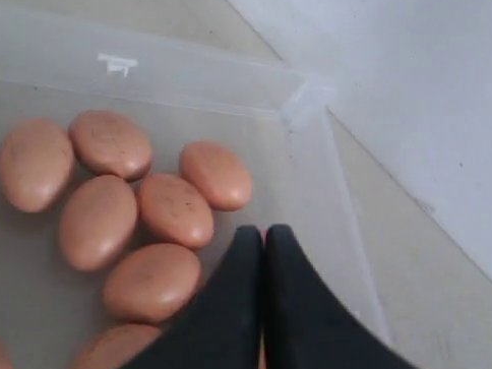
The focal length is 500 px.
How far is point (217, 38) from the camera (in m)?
0.503
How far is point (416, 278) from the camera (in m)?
0.440
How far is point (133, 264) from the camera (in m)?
0.292
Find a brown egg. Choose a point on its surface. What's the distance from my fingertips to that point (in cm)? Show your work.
Where the fingertips would meet: at (265, 260), depth ≈ 12.0 cm
Brown egg: at (155, 280), depth ≈ 28.8 cm
Forward = object depth - fingertip depth = 28.8 - 12.0 = 16.8 cm
Right of the fingertips ≈ -6.4 cm
Down from the fingertips ≈ 5.5 cm
Distance = √(forward² + right² + down²) = √(16.8² + (-6.4)² + 5.5²) = 18.8 cm
